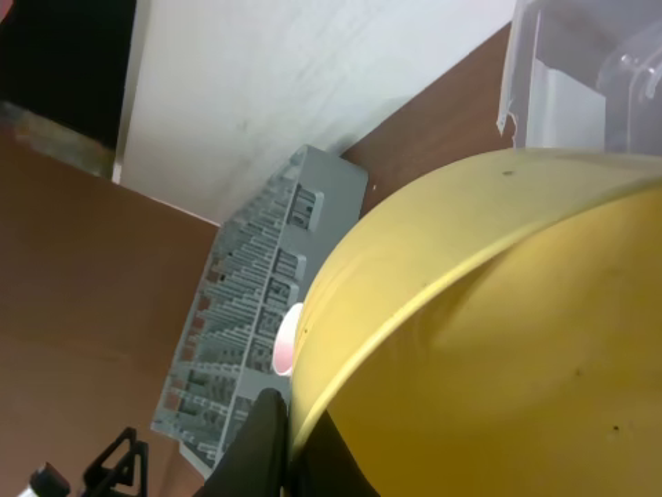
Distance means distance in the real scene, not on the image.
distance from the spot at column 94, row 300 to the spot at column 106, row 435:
320 millimetres
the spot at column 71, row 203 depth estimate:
1078 millimetres
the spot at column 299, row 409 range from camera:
74 millimetres
